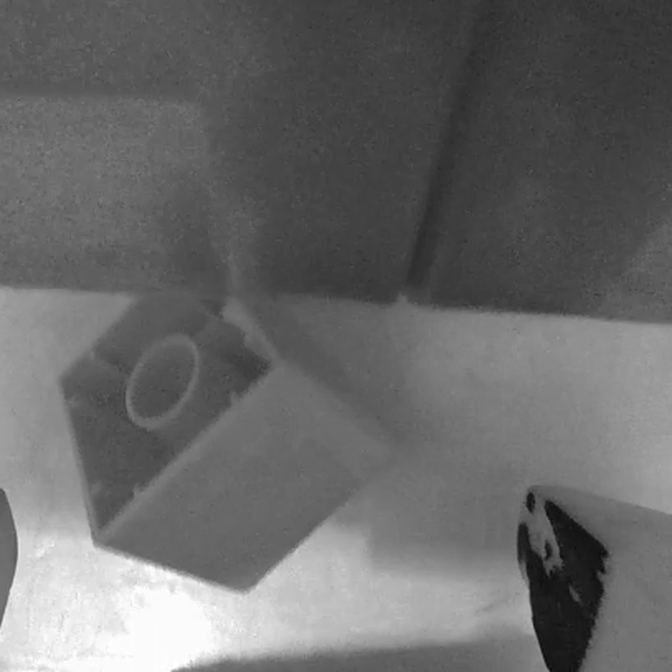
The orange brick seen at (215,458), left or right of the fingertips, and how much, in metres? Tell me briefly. That's 0.006m to the left.
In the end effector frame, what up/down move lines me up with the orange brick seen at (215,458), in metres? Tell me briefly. It's 0.021m up.
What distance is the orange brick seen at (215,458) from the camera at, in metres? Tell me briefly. I'd estimate 0.074m.
